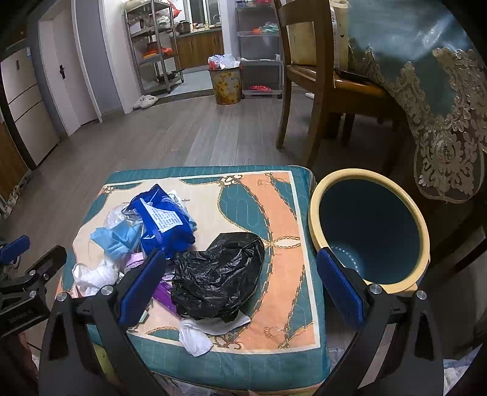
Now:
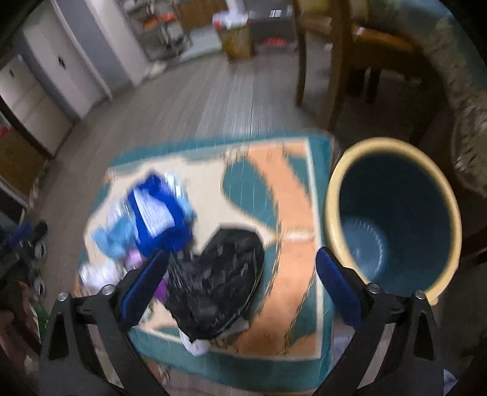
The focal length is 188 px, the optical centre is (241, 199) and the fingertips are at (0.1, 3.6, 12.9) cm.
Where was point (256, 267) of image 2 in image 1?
[260, 257]
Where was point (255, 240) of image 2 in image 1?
[256, 238]
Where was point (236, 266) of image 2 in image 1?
[242, 259]
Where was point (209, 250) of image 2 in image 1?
[214, 248]
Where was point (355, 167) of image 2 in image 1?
[331, 189]
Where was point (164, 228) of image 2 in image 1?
[173, 227]
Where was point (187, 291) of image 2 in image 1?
[195, 282]
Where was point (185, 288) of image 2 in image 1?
[193, 279]
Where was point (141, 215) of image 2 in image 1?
[150, 215]
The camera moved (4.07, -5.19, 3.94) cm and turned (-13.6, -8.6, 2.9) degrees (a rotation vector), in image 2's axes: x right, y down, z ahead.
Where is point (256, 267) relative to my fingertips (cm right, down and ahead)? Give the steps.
In image 1: (260, 257)
Lens distortion: small
Corrected for the turn = (260, 257) rotated by (13.6, 8.6, -2.9) degrees = (290, 210)
Parallax in y = 210 - 267 = -57 px
Pixels from centre = 210 - 199 = 11 px
Depth = (focal length × move down - pixels from centre × move ahead) / parallax = (188 × (-5.19) - 11 × 3.94) / (-57) = (-975.72 - 43.34) / (-57) = -1019.06 / (-57) = 17.9 cm
Right of the camera ≈ 1.5 cm
Down from the camera ≈ 6.8 cm
From the fingertips = (right, down, depth) - fingertips = (1.5, 6.8, 17.9) - (0.1, 3.6, 12.9) = (1.4, 3.2, 5.0) cm
Would the fingertips close on that exact spot? no
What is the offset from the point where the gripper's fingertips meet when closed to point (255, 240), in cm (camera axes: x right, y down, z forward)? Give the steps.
In image 1: (256, 238)
Lens distortion: small
Corrected for the turn = (256, 238) rotated by (13.6, 8.6, -2.9) degrees = (285, 192)
Parallax in y = 192 - 240 = -48 px
Pixels from centre = 192 - 199 = -7 px
Depth = (focal length × move down - pixels from centre × move ahead) / parallax = (188 × (-5.19) - (-7) × 3.94) / (-48) = (-975.72 - (-27.58)) / (-48) = -948.14 / (-48) = 19.8 cm
Right of the camera = (x - centre x) × depth / focal length = (255 - 241) × 19.8 / 188 = 1.5 cm
Down from the camera = (y - centre y) × depth / focal length = (240 - 199) × 19.8 / 188 = 4.3 cm
From the fingertips = (right, down, depth) - fingertips = (1.5, 4.3, 19.8) - (0.1, 3.6, 12.9) = (1.4, 0.7, 6.9) cm
Would the fingertips close on that exact spot? no
